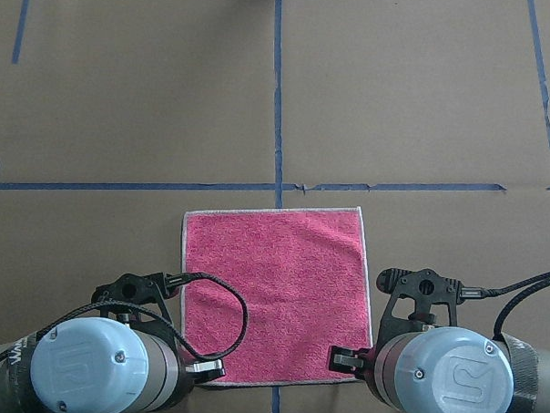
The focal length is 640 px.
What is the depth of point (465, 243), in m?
0.867
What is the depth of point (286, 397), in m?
0.793
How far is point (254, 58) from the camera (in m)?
0.976
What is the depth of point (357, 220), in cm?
88.2
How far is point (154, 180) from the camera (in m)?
0.901
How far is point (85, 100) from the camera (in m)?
0.943
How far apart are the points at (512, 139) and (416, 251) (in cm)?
23.5
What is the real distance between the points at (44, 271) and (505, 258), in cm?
62.2
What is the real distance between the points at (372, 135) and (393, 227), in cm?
14.8
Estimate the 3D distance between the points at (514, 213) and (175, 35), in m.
0.576
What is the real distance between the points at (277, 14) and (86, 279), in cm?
50.9
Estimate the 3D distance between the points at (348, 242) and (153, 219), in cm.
27.0
